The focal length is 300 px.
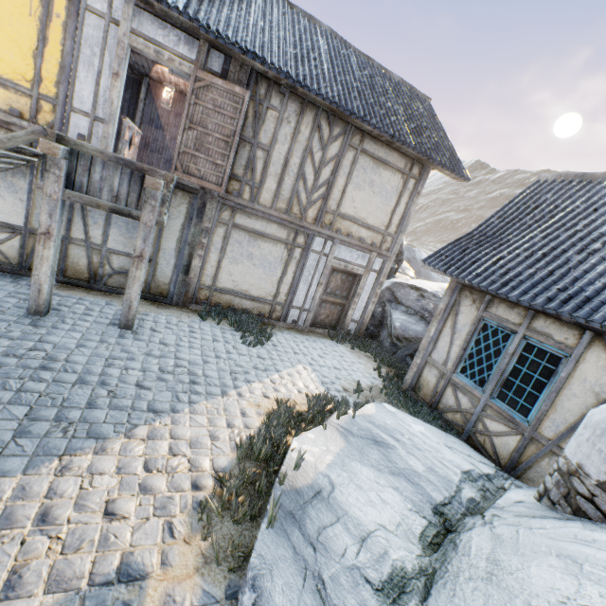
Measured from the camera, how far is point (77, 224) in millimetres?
6617

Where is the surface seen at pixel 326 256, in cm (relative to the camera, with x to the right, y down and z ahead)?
(68, -137, 888)

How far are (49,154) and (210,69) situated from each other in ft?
12.8

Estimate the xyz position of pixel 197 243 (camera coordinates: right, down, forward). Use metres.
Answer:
(-2.65, -1.49, 7.61)

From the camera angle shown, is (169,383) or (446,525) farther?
(169,383)

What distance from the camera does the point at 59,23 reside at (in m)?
5.54

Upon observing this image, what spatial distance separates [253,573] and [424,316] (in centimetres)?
864

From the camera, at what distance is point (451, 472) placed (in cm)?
425

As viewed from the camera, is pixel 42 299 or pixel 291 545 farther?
pixel 42 299

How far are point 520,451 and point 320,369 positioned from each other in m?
3.93

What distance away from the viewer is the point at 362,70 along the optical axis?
912cm

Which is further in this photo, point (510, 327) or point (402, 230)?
point (402, 230)

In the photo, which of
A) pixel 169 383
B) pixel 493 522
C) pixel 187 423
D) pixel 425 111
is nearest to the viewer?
pixel 493 522

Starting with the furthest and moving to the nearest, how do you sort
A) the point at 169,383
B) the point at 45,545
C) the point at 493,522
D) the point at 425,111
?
the point at 425,111
the point at 169,383
the point at 493,522
the point at 45,545

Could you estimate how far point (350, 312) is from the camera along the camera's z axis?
9.81 meters

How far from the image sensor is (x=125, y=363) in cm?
490

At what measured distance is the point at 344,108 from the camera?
7.10 metres

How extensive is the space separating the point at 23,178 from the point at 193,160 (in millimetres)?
3309

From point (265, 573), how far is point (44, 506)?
1.99 metres

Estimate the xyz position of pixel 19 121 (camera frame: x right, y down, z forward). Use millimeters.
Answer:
(-5389, -3446, 5758)

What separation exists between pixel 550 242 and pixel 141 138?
493 inches

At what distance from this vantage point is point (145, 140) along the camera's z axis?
10.8 m

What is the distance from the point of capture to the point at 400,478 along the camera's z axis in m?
3.83
